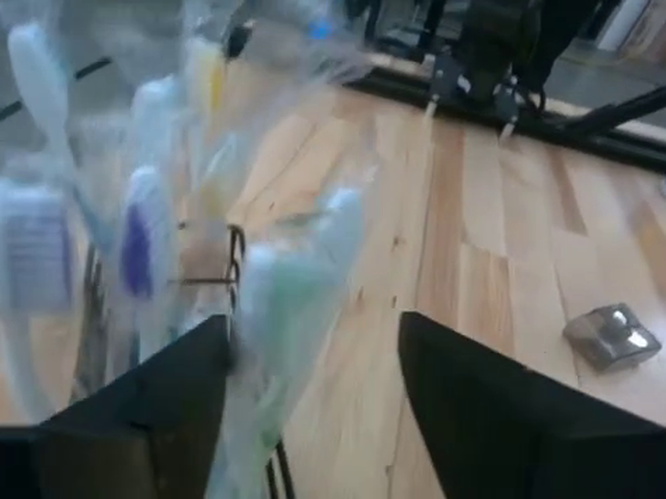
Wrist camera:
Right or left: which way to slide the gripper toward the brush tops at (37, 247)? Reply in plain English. Left for the brush tops at (37, 247).
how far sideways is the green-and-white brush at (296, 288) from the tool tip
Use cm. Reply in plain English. Should be 0.6cm left.
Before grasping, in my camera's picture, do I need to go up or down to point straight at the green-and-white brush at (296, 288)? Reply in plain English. Up, in the camera frame.
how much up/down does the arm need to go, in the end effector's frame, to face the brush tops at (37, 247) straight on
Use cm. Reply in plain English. Should be 2.2cm up.
